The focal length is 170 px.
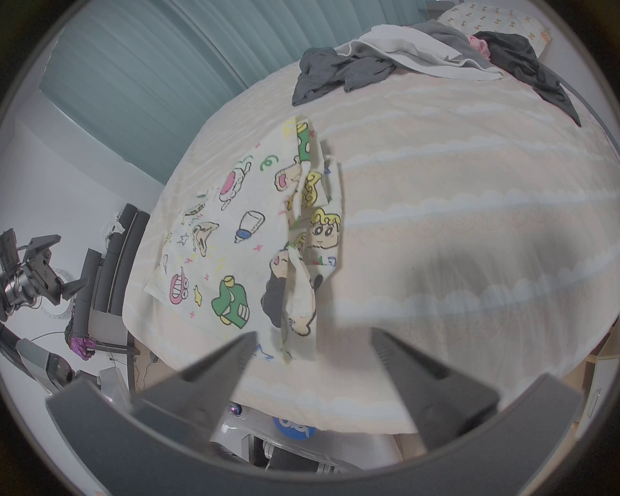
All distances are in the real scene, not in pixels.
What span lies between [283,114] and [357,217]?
1.128ft

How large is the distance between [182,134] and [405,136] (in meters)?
1.96

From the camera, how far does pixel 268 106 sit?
399 mm

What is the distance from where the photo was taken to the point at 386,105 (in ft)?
0.62

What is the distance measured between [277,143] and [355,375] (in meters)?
0.22

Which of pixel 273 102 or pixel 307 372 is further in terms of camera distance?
pixel 273 102

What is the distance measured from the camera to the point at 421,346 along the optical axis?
0.295 ft

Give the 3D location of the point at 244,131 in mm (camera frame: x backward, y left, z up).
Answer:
(-379, 177, 316)

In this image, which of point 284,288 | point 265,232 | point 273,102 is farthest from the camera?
point 273,102

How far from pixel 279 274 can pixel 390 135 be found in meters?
0.20

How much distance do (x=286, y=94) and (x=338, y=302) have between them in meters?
0.57

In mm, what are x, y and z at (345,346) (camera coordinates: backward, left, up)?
(-111, -27, -72)

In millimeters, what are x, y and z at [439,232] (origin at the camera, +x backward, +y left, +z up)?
(-110, -100, 12)

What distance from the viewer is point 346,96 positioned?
9.48 inches

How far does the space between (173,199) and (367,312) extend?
62.0cm

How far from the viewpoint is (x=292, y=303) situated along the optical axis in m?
0.11

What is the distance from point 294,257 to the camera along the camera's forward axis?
11.4cm

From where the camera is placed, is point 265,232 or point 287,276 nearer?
point 287,276

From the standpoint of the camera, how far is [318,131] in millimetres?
223

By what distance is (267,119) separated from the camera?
1.124ft

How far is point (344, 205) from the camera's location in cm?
15.5

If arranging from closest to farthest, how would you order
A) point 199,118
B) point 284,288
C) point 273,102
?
point 284,288
point 273,102
point 199,118

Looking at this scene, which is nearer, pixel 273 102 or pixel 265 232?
pixel 265 232
